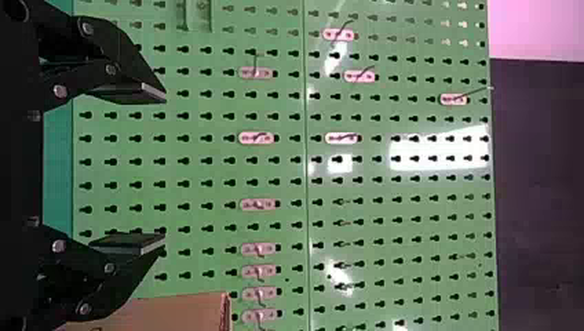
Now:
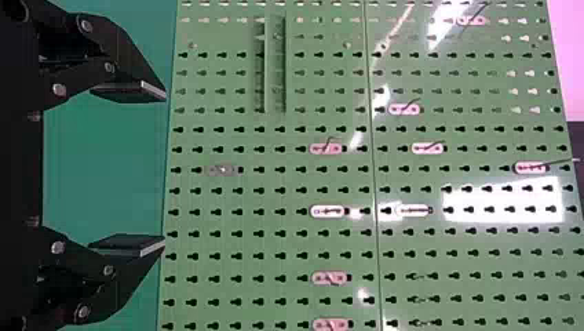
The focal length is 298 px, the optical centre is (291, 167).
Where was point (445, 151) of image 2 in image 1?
[377, 79]
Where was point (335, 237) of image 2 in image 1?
[264, 165]
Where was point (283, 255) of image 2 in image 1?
[209, 183]
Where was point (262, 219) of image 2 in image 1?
[187, 147]
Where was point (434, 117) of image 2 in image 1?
[368, 45]
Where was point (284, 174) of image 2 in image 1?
[210, 99]
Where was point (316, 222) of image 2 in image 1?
[244, 149]
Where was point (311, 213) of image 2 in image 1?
[240, 139]
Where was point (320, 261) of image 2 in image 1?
[248, 188]
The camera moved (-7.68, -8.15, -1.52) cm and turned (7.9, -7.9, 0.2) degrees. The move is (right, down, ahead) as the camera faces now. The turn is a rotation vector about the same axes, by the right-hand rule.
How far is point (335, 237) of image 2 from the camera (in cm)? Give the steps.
Same point in image 1: (264, 165)
Lens distortion: small
With the camera's turn undone = (264, 165) rotated by (-7.9, 7.9, -0.2) degrees = (305, 206)
Shift in y = 206 - 237 = -31 px
Pixels from centre = 206 - 167 = 39 px
Depth = (focal length * move down - pixels from centre * move ahead) / shift = (298 * (-8.15) - 39 * (-1.52)) / (-31) = (-2428.7 - (-59.28)) / (-31) = -2369.42 / (-31) = 76.4 cm
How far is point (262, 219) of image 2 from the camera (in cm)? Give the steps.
Same point in image 1: (187, 147)
Lens distortion: small
With the camera's turn undone = (187, 147) rotated by (-7.9, 7.9, -0.2) degrees = (231, 188)
Shift in x = 231 - 262 = -31 px
Pixels from centre = 231 - 291 = -60 px
Depth = (focal length * move right - pixels from centre * move ahead) / shift = (298 * (-7.68) - (-60) * (-1.52)) / (-31) = (-2288.64 - 91.2) / (-31) = -2379.84 / (-31) = 76.8 cm
